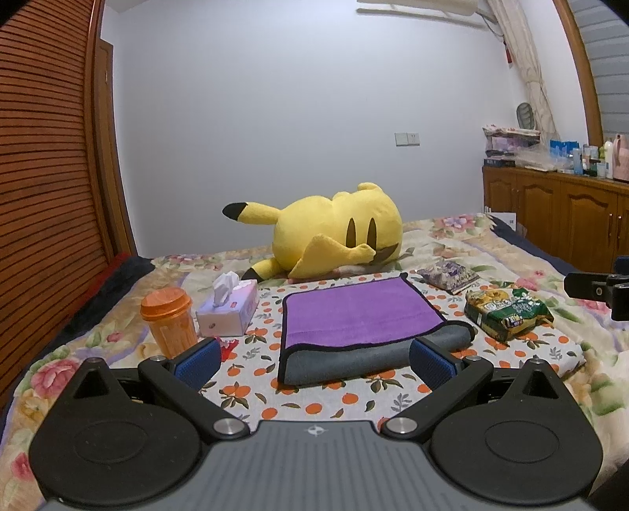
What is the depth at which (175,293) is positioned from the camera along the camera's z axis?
15.44 inches

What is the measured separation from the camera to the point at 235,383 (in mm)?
393

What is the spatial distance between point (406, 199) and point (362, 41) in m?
1.13

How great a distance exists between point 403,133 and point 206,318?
171.7 centimetres

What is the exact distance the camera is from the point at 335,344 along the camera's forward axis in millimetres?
461

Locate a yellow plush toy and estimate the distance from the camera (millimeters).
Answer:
[334, 236], 784 millimeters

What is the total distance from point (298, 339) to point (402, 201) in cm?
159.2

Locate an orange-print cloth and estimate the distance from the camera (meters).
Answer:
(334, 397), 0.351 meters

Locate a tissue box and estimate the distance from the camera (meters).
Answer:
[230, 311], 0.506 meters

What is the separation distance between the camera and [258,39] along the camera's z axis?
141.1 centimetres

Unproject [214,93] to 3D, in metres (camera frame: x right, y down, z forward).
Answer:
(-0.656, -1.134, 1.520)

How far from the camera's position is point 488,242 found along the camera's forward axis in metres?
0.91

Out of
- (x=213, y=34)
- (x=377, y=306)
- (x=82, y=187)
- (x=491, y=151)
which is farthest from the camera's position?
(x=491, y=151)

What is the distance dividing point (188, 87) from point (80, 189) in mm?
1233

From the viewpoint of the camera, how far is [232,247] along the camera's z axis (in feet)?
6.16

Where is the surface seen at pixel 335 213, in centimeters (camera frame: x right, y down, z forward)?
(5.1, -16.5, 80.9)

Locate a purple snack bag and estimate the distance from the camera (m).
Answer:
(448, 273), 0.612 m

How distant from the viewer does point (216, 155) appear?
5.463 ft

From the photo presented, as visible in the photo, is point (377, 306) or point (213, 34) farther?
point (213, 34)

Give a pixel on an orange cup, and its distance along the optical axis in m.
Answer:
(169, 322), 0.361 m

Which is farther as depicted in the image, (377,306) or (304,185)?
(304,185)

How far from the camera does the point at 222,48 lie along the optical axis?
4.621 feet

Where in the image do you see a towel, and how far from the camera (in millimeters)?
(354, 315), 546 millimeters
